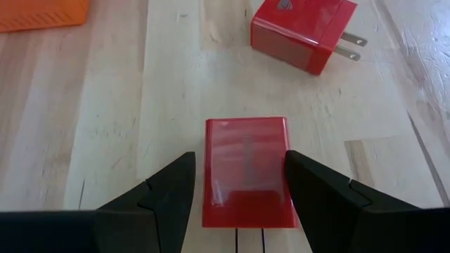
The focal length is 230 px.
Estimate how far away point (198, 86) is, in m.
0.164
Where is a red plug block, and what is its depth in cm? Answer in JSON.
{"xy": [245, 172], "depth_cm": 12.1}
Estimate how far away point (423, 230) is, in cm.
4.1
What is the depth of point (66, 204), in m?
0.141
